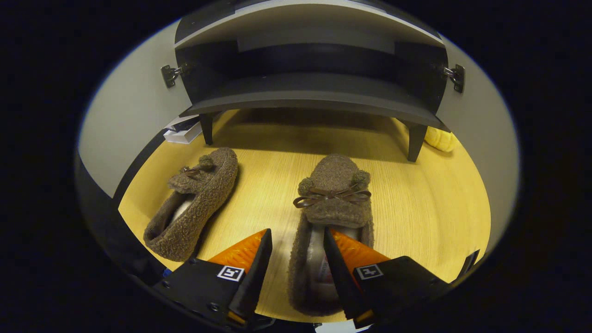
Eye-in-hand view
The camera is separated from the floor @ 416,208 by 18 centimetres.
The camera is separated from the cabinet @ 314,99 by 17 centimetres.
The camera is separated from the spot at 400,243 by 14 centimetres.
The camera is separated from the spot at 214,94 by 24 centimetres.
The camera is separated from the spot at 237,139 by 32 centimetres.
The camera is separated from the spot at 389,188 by 21 centimetres.
